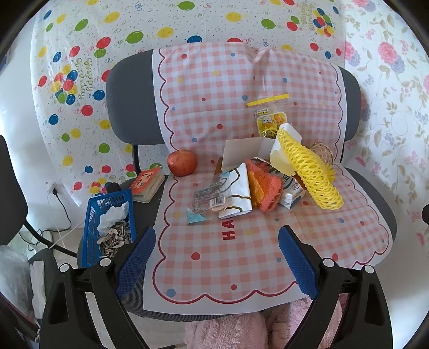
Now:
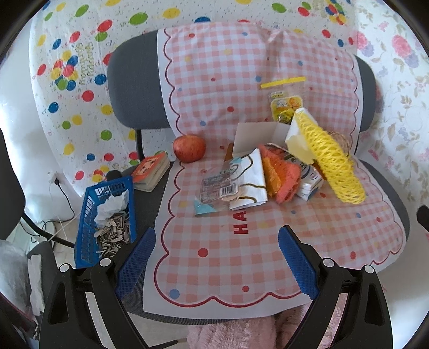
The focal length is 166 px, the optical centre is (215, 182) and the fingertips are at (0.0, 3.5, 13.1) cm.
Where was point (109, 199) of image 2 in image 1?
[110, 210]
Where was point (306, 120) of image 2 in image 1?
[286, 137]
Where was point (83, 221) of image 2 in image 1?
[87, 229]
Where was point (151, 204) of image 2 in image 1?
[148, 214]
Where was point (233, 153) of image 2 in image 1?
[222, 167]
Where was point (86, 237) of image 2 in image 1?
[90, 243]
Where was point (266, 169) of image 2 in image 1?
[251, 182]
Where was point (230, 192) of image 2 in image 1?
[219, 202]
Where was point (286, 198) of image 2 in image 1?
[269, 207]
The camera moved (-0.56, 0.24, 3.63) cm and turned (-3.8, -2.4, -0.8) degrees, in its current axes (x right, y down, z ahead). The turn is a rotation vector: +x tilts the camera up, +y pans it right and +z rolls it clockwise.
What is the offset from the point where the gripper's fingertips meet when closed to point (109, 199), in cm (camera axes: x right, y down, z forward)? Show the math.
Same point in image 1: (110, 210)
Lens distortion: too large to triangulate
Estimated depth ~ 26.8 cm
Right of the camera ~ -20.2 cm
Down from the camera ~ 3.2 cm
Offset = (right, down, depth) - fingertips = (-20.2, 3.2, 26.8) - (0.0, 3.5, 13.1) = (-20.2, -0.3, 13.7) cm
Is that point where the fingertips would close? no
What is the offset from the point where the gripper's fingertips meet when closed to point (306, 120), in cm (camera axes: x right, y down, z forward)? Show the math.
Same point in image 1: (286, 137)
Lens distortion: too large to triangulate
Estimated depth ~ 22.5 cm
Right of the camera ~ 14.7 cm
Down from the camera ~ -10.0 cm
Offset = (right, down, depth) - fingertips = (14.7, -10.0, 22.5) - (0.0, 3.5, 13.1) = (14.7, -13.5, 9.4) cm
Is that point where the fingertips would close? no
